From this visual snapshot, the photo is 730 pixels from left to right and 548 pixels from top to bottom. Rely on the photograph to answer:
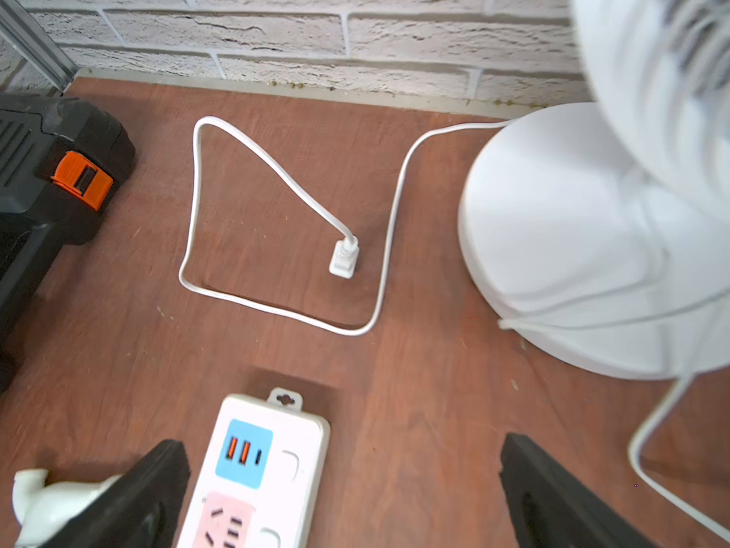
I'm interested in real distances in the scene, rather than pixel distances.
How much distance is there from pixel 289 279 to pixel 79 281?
23.0 centimetres

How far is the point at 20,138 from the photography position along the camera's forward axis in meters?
0.302

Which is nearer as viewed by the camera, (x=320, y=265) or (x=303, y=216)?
(x=320, y=265)

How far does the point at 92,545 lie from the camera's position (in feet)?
0.195

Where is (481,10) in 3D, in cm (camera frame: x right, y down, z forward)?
(9.8, -20.9, 28.5)

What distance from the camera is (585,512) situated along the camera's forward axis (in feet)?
0.223

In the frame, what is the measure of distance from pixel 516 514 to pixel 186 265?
1.061 ft

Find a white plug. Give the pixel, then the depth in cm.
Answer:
(344, 257), 26.5 cm

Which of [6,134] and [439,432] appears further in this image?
[6,134]

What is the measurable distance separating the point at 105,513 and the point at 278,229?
0.887ft

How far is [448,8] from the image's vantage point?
0.290 meters

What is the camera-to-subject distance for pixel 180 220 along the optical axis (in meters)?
0.342

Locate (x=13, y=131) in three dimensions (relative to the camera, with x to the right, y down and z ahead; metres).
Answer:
(-0.345, -0.130, 0.308)

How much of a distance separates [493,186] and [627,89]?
0.163 metres

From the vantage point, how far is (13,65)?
44.4cm

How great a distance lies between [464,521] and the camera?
0.717 ft

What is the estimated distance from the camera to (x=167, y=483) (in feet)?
0.275

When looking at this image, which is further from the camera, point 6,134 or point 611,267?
point 6,134
